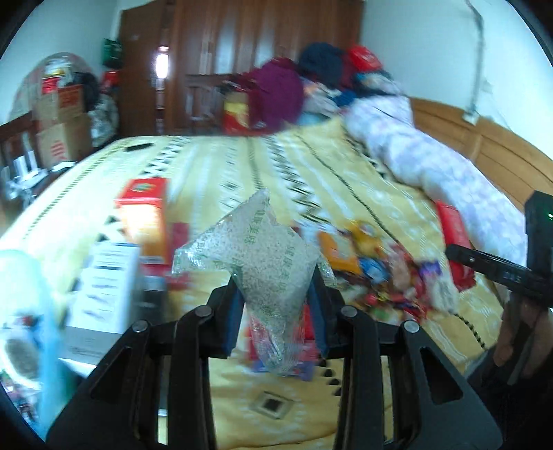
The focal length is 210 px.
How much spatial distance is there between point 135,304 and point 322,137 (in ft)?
4.195

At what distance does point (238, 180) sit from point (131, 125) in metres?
2.129

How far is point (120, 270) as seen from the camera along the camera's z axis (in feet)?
0.567

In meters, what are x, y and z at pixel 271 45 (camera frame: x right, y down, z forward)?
(-0.018, -1.595, 1.455)

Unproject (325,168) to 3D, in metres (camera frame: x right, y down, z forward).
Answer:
(0.220, -0.221, 0.864)

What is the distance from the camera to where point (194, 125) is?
1.728 meters

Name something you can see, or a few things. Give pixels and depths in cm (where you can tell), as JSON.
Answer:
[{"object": "white box", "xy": [106, 287], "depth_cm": 15.0}, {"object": "upright orange-and-red box", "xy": [145, 214], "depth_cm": 27.7}, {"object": "wooden headboard", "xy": [491, 141]}, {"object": "yellow patterned bedspread", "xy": [242, 166], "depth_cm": 78.0}, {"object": "rolled lilac quilt", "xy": [432, 152], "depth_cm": 66.8}, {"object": "red packet", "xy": [452, 239], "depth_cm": 18.9}]

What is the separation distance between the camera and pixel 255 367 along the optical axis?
0.751ft

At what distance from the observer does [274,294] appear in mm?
102

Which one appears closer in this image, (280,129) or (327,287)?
(327,287)

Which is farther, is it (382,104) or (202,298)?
(382,104)

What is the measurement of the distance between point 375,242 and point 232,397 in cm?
38.7

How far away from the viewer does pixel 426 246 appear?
1.570 ft

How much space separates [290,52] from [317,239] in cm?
195.5

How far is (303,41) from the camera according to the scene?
144.9 centimetres

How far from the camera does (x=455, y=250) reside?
0.589 feet

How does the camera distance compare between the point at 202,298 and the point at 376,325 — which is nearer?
the point at 376,325

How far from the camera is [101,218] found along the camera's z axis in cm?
40.8
